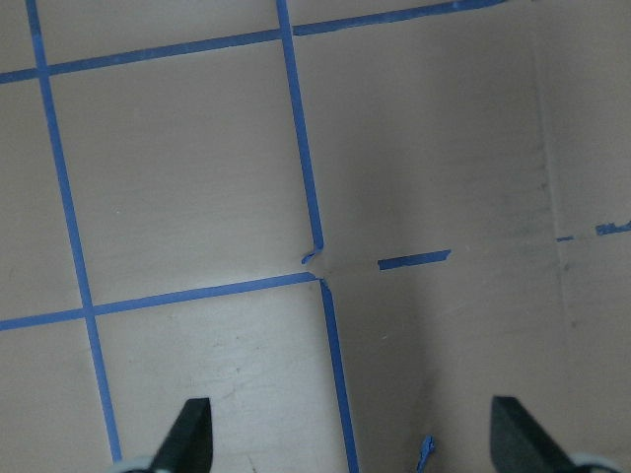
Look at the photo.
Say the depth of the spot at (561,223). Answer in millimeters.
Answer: 466
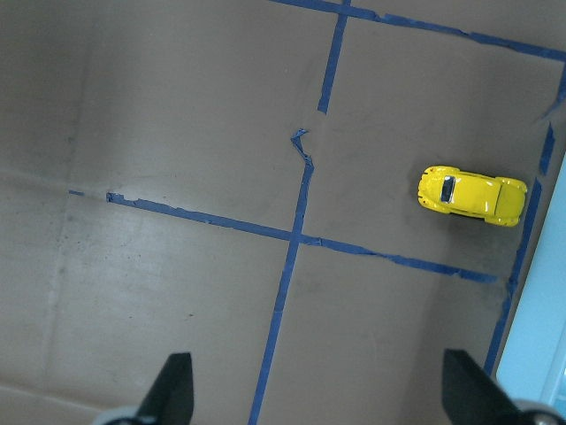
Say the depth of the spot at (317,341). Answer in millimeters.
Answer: 453
